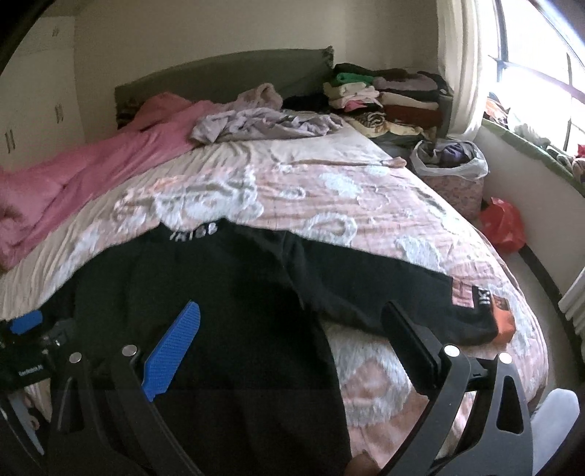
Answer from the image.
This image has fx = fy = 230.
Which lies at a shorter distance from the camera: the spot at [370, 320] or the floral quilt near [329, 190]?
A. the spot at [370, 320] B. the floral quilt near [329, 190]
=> A
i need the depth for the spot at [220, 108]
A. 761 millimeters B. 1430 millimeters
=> B
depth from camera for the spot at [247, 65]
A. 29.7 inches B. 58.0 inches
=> B
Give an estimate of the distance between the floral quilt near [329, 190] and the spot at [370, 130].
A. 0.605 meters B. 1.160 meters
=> B
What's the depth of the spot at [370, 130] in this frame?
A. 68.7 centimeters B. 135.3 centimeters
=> B
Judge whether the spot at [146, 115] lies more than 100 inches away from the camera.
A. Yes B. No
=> B
